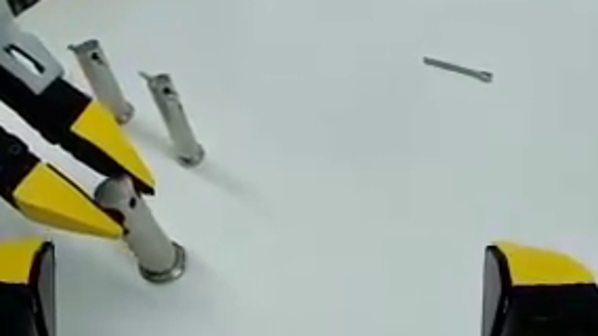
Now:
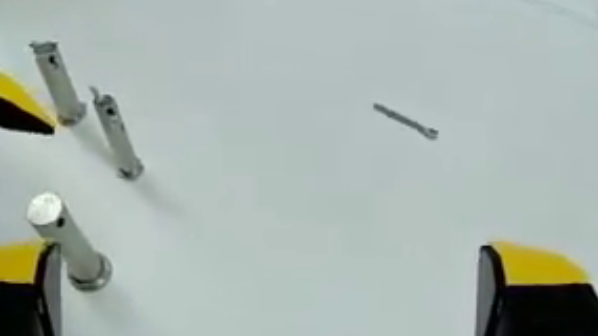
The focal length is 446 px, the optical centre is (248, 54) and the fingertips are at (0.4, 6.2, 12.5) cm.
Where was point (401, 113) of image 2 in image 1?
[452, 62]
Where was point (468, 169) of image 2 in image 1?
[521, 112]
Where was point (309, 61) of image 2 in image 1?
[351, 30]
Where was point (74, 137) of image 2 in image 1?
[128, 133]
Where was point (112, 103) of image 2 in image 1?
[167, 82]
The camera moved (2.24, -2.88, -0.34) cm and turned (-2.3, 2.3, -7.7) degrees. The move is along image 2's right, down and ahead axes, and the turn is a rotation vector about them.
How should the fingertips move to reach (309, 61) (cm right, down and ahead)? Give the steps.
Same point in image 1: (351, 30)
Lens distortion: small
With the camera's turn undone = (351, 30) rotated by (2.3, -2.3, 7.7) degrees = (336, 25)
Shift in y = 25 - 61 = -36 px
Pixels from centre = 25 - 54 = -29 px
Depth = (focal length * move down - pixels from centre * move ahead) / shift = (446 * (-2.88) - (-29) * (-0.34)) / (-36) = (-1284.48 - 9.86) / (-36) = -1294.34 / (-36) = 36.0 cm
Right of the camera = (x - centre x) * depth / focal length = (309 - 248) * 36.0 / 446 = 4.9 cm
Down from the camera = (y - centre y) * depth / focal length = (61 - 54) * 36.0 / 446 = 0.6 cm
From the fingertips = (right, down, depth) - fingertips = (4.9, 0.6, 36.0) - (0.4, 6.2, 12.5) = (4.5, -5.6, 23.5) cm
Between the fingers? no
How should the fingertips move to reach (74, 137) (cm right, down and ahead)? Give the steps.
Same point in image 1: (128, 133)
Lens distortion: too large to triangulate
Estimated depth: about 31.2 cm
Right of the camera: about -13.0 cm
Down from the camera: about 6.2 cm
From the fingertips = (right, down, depth) - fingertips = (-13.0, 6.2, 31.2) - (0.4, 6.2, 12.5) = (-13.4, 0.0, 18.7) cm
Between the fingers? no
